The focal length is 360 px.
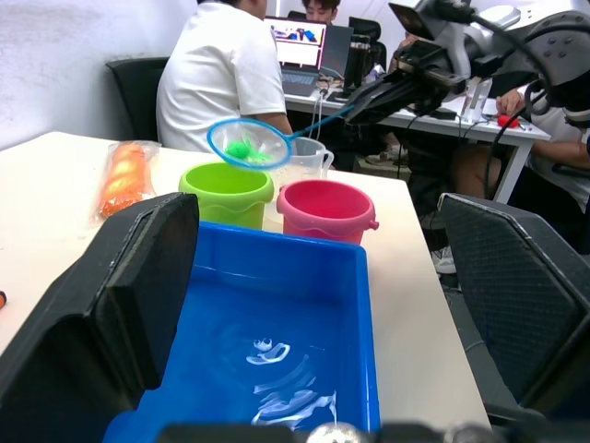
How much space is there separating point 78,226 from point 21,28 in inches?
19.58

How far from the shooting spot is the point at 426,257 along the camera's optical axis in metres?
0.503

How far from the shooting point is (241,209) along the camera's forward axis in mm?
409

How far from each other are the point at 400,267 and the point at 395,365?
0.170m

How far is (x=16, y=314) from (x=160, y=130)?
0.753m

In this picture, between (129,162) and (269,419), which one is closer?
(269,419)

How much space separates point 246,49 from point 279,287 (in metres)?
0.768

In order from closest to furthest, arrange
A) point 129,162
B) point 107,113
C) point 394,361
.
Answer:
point 394,361 → point 129,162 → point 107,113

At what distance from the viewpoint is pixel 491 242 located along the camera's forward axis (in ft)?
0.250

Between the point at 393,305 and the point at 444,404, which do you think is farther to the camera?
the point at 393,305

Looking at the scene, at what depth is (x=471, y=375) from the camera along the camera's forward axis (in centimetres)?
33.6

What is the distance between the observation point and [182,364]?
30.4 centimetres

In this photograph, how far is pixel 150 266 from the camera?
0.216 feet

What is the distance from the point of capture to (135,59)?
38.25 inches

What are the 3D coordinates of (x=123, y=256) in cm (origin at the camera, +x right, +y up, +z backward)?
(-3.0, -0.6, -6.4)

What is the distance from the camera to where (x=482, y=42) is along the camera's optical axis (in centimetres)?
34.6

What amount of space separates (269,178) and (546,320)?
0.393 metres

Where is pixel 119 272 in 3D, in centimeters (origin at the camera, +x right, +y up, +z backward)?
(-2.9, -0.9, -6.0)

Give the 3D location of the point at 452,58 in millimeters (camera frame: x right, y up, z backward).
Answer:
(151, 152, -339)

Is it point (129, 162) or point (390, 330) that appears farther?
point (129, 162)

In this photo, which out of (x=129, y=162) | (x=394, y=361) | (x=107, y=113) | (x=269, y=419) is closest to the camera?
(x=269, y=419)

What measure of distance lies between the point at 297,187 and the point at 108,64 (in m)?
0.736

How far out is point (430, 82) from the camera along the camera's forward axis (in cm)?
34.3
